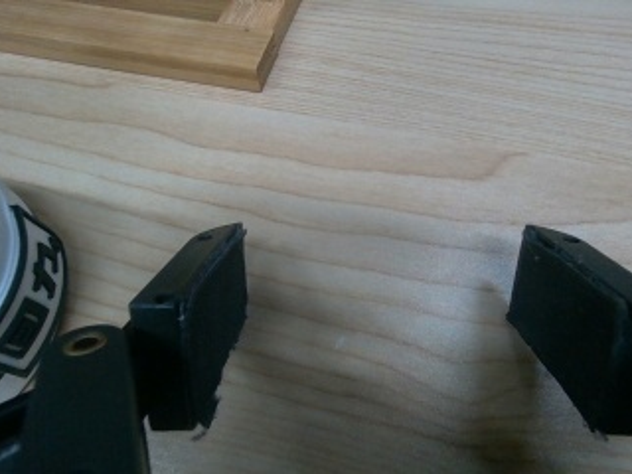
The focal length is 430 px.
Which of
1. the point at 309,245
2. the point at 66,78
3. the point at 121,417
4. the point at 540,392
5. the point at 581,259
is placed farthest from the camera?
the point at 66,78

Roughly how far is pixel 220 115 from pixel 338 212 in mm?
53

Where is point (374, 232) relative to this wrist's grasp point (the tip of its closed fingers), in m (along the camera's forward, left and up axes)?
(0.005, -0.002, 0.008)

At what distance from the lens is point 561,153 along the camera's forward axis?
12.7 centimetres

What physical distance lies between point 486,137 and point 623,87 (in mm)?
54

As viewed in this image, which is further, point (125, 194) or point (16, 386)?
point (125, 194)

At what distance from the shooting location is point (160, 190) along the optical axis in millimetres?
126

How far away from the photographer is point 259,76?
0.140 m

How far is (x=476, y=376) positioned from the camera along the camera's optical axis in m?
0.097

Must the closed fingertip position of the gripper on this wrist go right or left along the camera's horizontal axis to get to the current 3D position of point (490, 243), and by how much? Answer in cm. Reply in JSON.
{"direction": "right", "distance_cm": 3.3}

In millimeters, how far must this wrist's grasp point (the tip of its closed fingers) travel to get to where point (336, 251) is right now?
9

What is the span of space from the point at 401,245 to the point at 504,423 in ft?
0.158

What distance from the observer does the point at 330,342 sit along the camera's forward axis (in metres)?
0.102

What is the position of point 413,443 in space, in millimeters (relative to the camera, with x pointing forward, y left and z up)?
(91, -21, -44)

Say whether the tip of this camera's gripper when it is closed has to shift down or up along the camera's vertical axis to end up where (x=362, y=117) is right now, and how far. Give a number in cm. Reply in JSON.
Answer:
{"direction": "up", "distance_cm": 4.5}

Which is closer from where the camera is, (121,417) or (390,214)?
(121,417)

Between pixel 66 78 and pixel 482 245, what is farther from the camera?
pixel 66 78

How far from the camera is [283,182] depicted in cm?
12.6

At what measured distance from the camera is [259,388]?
9.8cm

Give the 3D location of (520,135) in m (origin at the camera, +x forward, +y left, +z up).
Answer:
(0.131, -0.064, 0.032)

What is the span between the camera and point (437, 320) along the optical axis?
10.4 cm

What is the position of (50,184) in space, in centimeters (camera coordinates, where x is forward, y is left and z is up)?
(12.9, 7.8, 1.5)

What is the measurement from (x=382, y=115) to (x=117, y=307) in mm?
95

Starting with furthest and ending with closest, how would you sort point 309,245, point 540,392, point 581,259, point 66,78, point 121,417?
point 66,78 → point 309,245 → point 540,392 → point 581,259 → point 121,417

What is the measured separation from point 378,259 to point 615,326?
0.192 ft

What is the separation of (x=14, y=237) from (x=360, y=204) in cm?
8.1

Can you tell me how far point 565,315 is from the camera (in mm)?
73
